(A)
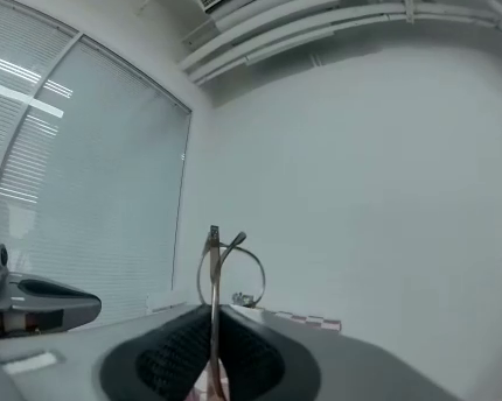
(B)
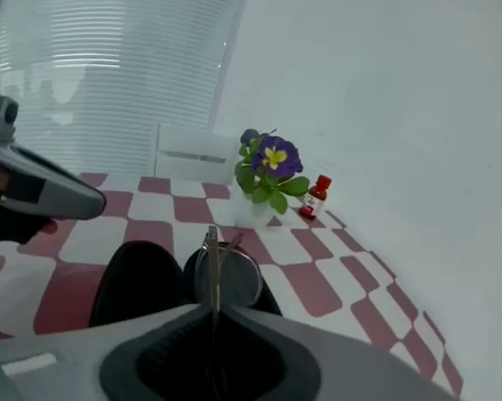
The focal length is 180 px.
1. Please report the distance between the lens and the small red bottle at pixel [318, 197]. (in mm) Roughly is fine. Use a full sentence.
The range from the camera to the small red bottle at pixel [318, 197] is 401 millimeters.
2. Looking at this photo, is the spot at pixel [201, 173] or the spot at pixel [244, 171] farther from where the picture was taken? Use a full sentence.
Out of the spot at pixel [201, 173] and the spot at pixel [244, 171], the one further from the camera is the spot at pixel [201, 173].
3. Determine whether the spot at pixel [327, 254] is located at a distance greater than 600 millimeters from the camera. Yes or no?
No
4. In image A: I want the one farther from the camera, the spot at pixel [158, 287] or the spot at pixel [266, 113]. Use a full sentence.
Between the spot at pixel [158, 287] and the spot at pixel [266, 113], the more distant from the lens is the spot at pixel [266, 113].
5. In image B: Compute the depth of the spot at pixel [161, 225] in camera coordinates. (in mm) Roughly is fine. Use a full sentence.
The spot at pixel [161, 225] appears at a camera distance of 228 millimeters.
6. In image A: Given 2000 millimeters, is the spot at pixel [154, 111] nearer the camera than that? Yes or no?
Yes
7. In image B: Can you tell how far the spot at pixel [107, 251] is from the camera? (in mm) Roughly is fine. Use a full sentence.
The spot at pixel [107, 251] appears at a camera distance of 153 millimeters.
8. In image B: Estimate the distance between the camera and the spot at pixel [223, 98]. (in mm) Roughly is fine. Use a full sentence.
From where the picture was taken, the spot at pixel [223, 98] is about 681 millimeters away.
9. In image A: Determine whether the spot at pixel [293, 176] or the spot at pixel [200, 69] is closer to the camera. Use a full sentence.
Of the spot at pixel [200, 69] and the spot at pixel [293, 176], the one nearer the lens is the spot at pixel [293, 176].
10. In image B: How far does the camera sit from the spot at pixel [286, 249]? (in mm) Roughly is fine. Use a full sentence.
From the look of it, the spot at pixel [286, 249] is 279 millimeters from the camera.
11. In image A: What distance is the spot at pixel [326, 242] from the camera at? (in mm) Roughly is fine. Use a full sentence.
The depth at the spot at pixel [326, 242] is 976 millimeters.
